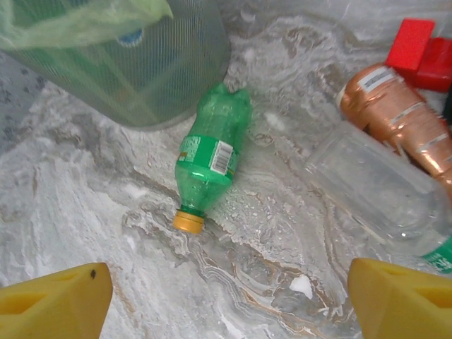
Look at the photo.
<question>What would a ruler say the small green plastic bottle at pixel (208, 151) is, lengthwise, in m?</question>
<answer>About 0.160 m.</answer>
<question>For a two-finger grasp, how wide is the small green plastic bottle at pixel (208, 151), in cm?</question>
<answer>About 6.0 cm.</answer>
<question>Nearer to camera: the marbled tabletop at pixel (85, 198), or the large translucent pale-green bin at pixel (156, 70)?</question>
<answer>The large translucent pale-green bin.</answer>
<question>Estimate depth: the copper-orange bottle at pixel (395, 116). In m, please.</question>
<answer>About 0.224 m.</answer>
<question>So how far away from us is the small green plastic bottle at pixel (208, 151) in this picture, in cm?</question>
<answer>About 27.0 cm.</answer>
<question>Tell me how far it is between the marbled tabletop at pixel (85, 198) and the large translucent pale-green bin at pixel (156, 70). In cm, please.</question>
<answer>About 21.2 cm.</answer>
